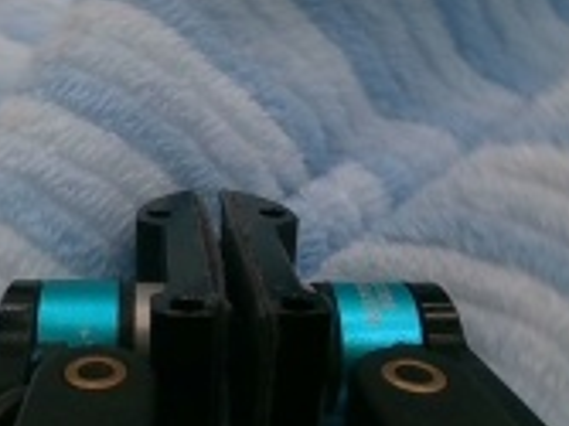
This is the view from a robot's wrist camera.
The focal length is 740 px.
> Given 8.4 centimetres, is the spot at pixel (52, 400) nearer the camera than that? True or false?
true
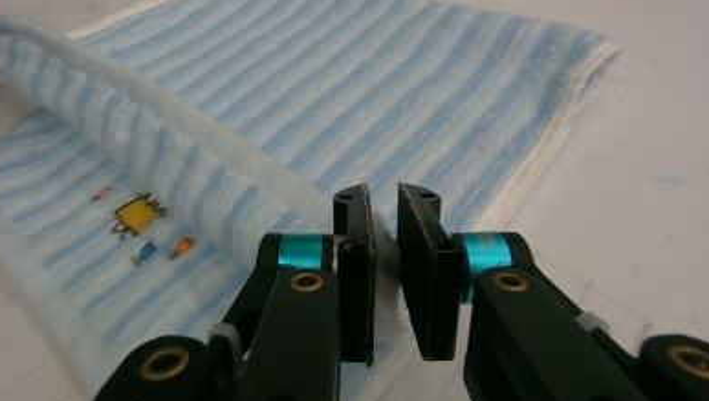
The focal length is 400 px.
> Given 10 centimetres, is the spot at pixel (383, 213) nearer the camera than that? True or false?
false
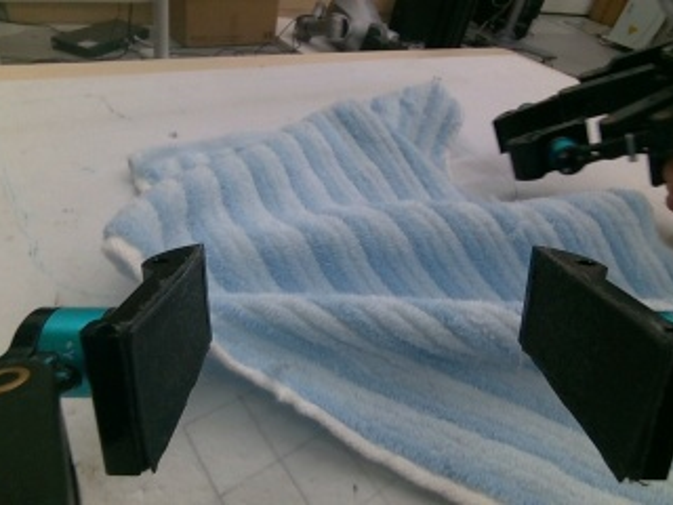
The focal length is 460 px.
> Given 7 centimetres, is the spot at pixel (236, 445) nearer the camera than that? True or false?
false
